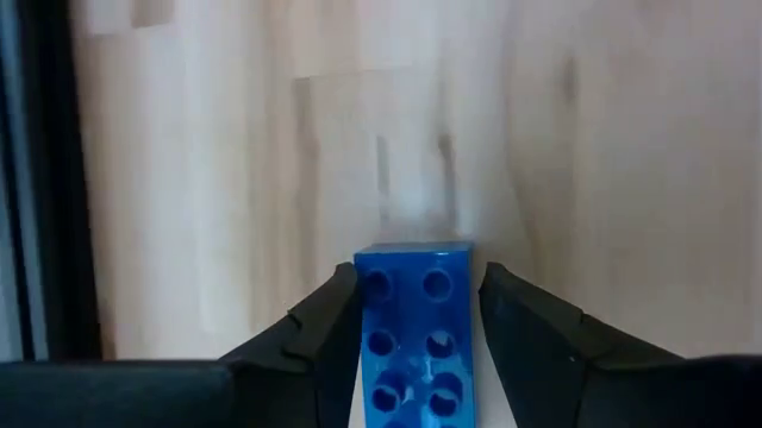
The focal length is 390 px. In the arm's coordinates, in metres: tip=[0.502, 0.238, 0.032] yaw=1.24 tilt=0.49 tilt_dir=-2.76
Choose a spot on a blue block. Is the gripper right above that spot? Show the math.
Blue block: pixel (414, 327)
Spot straight below the gripper: (420, 284)
Gap right in the image ~ 0.000 m
Gap up in the image ~ -0.010 m
Image right, in the arm's axes = (cos(yaw), sin(yaw)) = (cos(1.24), sin(1.24)) = (0.325, 0.946)
Image up, in the arm's axes = (-sin(yaw), cos(yaw)) = (-0.946, 0.325)
Move = gap right * image right + gap up * image up = 0.000 * (0.325, 0.946) + (-0.010) * (-0.946, 0.325) = (0.009, -0.003) m
New position = tip + move = (0.502, 0.238) + (0.009, -0.003) = (0.511, 0.235) m
Length of the move = sqrt(0.009**2 + (-0.003)**2) = 0.009 m
Lined up (within 0.02 m)? 0.009 < 0.02, so yes
